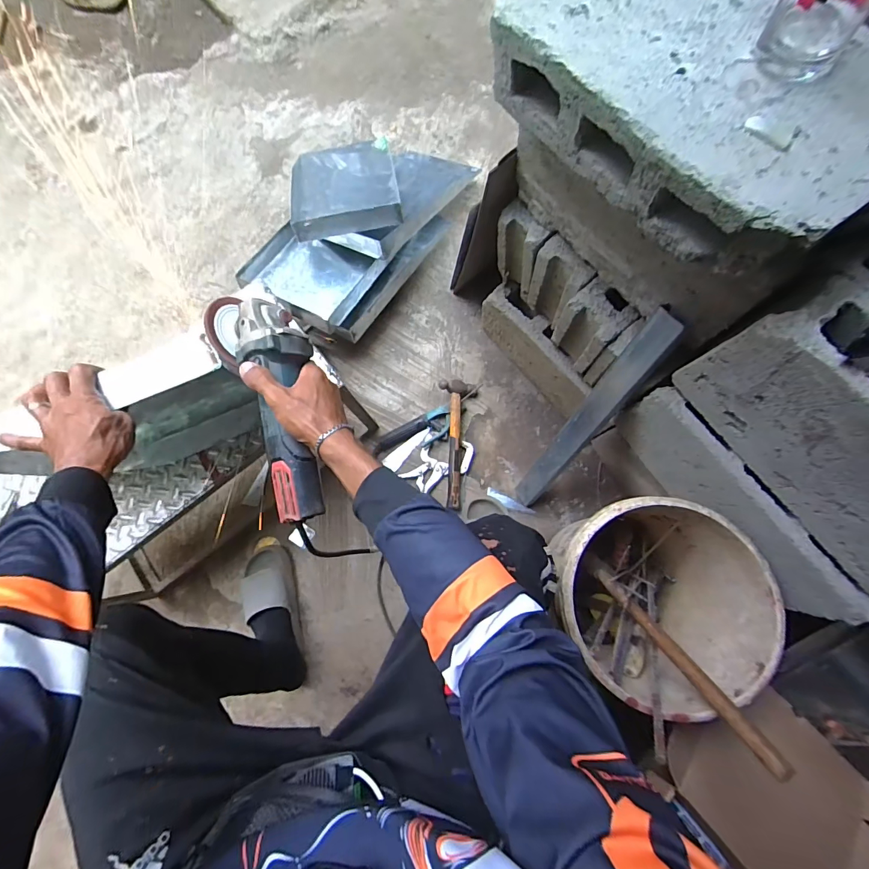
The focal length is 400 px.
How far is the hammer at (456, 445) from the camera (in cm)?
96.1
